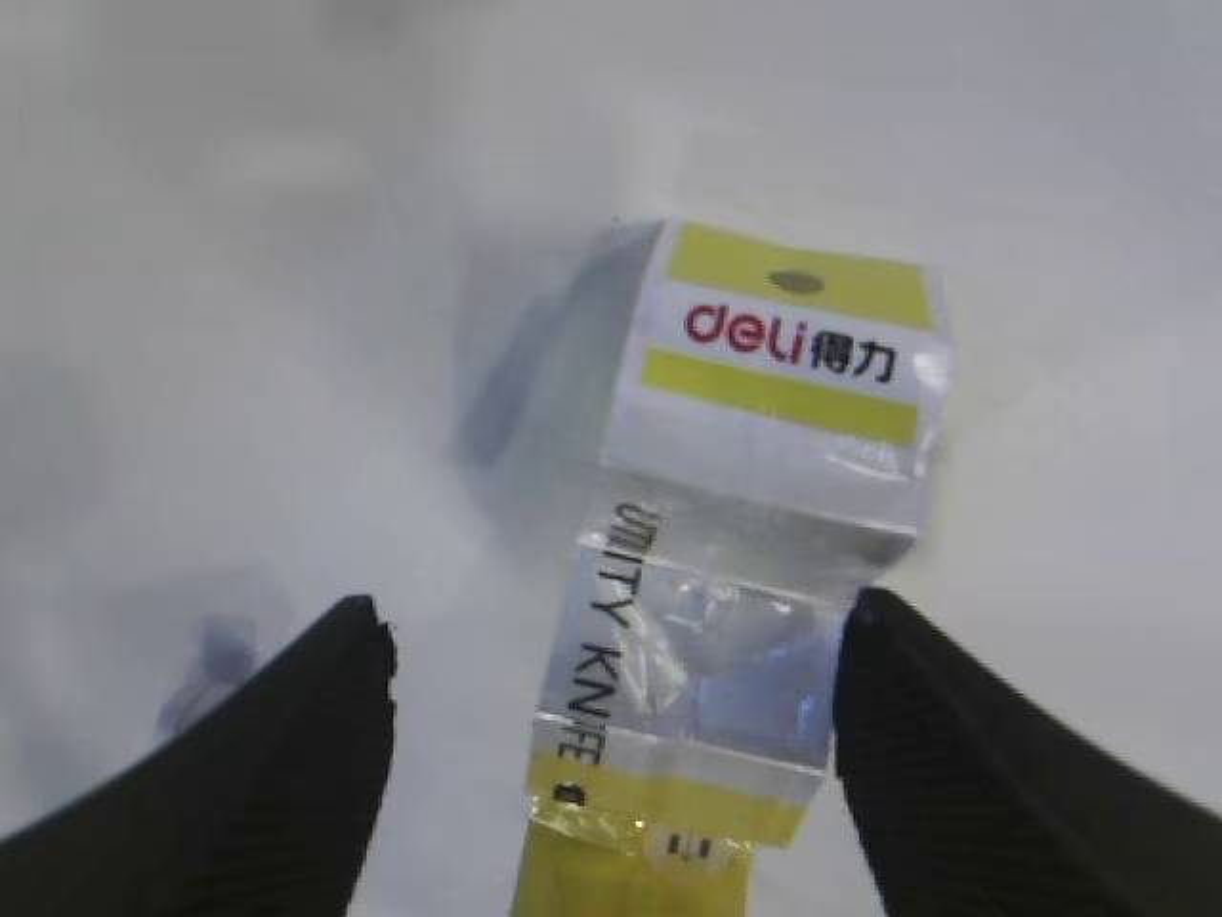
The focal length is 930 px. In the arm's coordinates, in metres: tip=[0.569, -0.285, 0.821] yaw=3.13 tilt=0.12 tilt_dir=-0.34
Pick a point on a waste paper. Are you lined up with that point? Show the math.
Waste paper: at (736, 554)
Spot straight below the gripper: (608, 609)
Gap right in the image ≈ 0.016 m
Gap up in the image ≈ 0.009 m
Image right, in the arm's axes = (cos(yaw), sin(yaw)) = (cos(3.13), sin(3.13)) = (-1.000, 0.012)
Image up, in the arm's axes = (-sin(yaw), cos(yaw)) = (-0.012, -1.000)
Move = gap right * image right + gap up * image up = 0.016 * (-1.000, 0.012) + 0.009 * (-0.012, -1.000) = (-0.016, -0.009) m
New position = tip + move = (0.569, -0.285) + (-0.016, -0.009) = (0.553, -0.294) m
Distance to move = sqrt((-0.016)^2 + (-0.009)^2) = 0.018 m
Lined up (within 0.02 m)? 0.018 < 0.02, so yes
